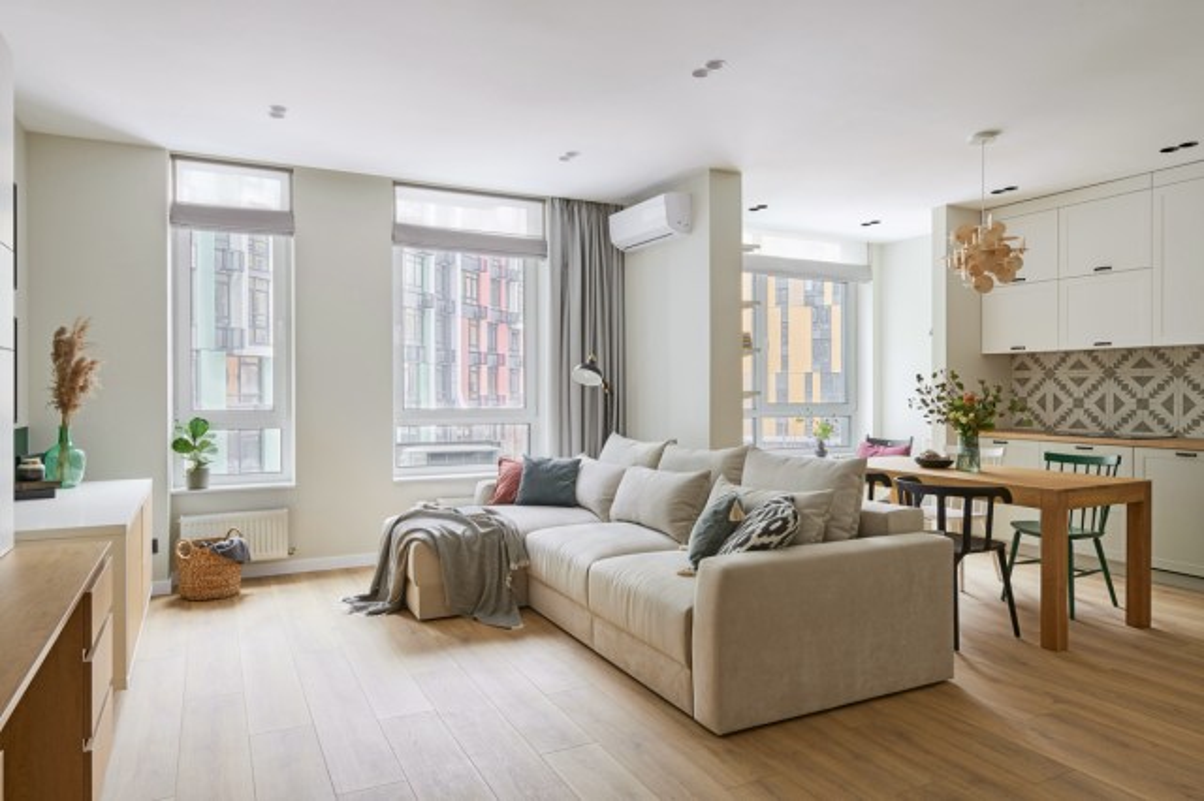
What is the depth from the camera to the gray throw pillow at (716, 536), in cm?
327.7
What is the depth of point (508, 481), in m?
5.13
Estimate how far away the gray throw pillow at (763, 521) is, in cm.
306.8
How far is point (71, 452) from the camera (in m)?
4.02
